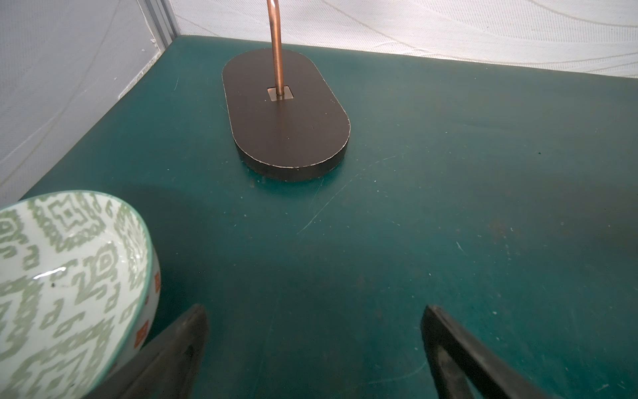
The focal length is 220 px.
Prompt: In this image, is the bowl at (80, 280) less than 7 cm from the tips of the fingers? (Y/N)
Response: N

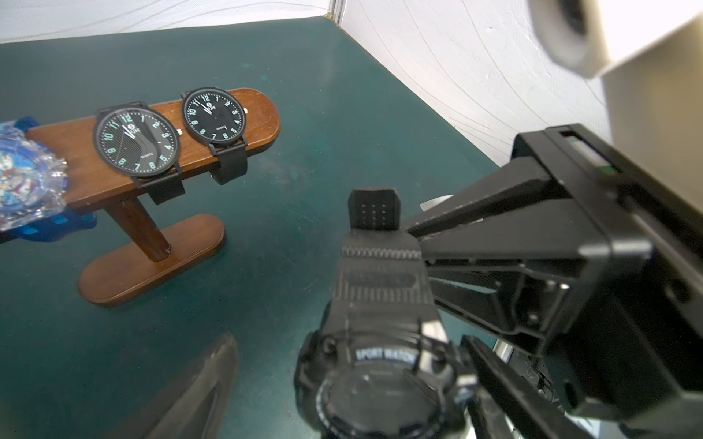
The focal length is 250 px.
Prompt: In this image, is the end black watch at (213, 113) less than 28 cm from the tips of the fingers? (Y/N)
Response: Y

